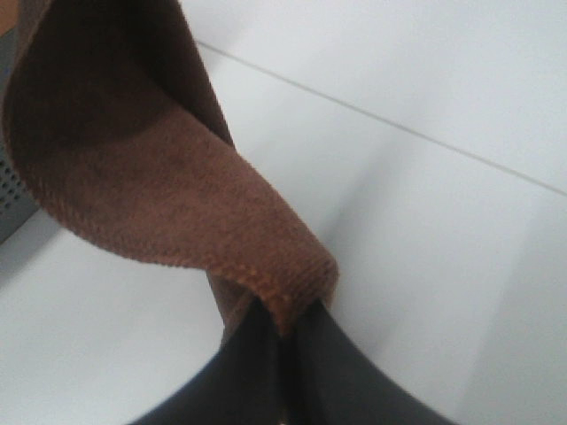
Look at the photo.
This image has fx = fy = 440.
* **farthest of the spot at (x=397, y=281) and the spot at (x=490, y=69):** The spot at (x=490, y=69).
* **farthest of the spot at (x=280, y=104) and the spot at (x=357, y=370):** The spot at (x=280, y=104).
* **farthest of the spot at (x=483, y=165) and the spot at (x=309, y=88):** The spot at (x=309, y=88).
* **sensor-to-spot at (x=515, y=98) distance:** 49.4 cm.
* **real distance the spot at (x=515, y=98) to the spot at (x=490, y=69):** 4.9 cm.
* **line length the spot at (x=483, y=165) to the spot at (x=357, y=370):** 42.3 cm.
* **straight-line distance the spot at (x=280, y=104) to the spot at (x=397, y=281):** 24.3 cm.
